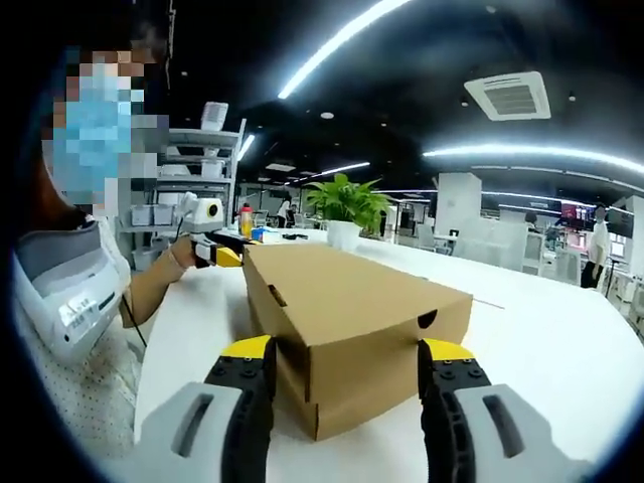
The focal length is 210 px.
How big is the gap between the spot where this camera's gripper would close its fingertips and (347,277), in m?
0.063

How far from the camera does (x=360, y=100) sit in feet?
8.433

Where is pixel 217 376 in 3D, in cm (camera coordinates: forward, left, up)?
(6.1, 4.8, -5.2)

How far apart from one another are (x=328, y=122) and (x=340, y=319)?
13.062ft

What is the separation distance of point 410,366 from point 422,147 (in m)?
4.562

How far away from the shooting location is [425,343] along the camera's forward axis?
0.320ft

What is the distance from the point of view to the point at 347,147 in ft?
14.556

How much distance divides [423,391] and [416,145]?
4.524 metres

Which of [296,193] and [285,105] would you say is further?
[296,193]

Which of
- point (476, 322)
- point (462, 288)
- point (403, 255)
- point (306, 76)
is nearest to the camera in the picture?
point (476, 322)

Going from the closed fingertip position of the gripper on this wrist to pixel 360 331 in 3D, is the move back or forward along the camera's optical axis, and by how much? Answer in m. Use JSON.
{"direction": "back", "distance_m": 0.032}

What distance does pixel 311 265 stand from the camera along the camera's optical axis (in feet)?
0.703

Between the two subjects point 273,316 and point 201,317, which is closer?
point 273,316

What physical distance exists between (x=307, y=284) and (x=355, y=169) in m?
5.598

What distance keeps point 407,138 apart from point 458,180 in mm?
2081

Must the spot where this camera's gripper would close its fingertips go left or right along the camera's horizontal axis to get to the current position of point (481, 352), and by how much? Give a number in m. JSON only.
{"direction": "right", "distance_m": 0.171}

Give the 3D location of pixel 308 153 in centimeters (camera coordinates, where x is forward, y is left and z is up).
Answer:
(497.7, 77.5, 232.0)

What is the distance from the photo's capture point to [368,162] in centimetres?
511.2

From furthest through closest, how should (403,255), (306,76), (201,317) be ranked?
(306,76), (403,255), (201,317)

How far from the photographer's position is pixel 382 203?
2.924ft

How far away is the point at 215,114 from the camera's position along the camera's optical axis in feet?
6.228

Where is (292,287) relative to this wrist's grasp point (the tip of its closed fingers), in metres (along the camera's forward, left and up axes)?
(0.018, 0.044, 0.026)

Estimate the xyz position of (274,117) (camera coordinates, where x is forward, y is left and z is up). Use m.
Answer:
(3.220, 1.180, 2.328)

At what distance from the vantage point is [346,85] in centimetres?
223.5

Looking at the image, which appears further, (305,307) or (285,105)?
(285,105)

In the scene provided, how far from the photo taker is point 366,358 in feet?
0.315

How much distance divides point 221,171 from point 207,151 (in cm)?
111.5
